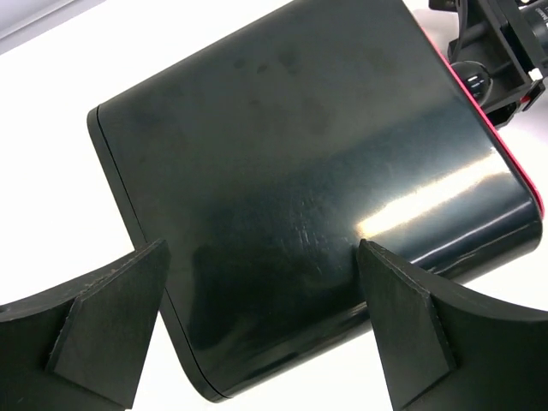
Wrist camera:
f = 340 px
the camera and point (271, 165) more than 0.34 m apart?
no

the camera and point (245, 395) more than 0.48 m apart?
no

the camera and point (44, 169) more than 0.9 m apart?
no

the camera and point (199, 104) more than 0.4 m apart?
no

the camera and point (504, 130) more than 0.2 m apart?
yes

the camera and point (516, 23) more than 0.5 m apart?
no

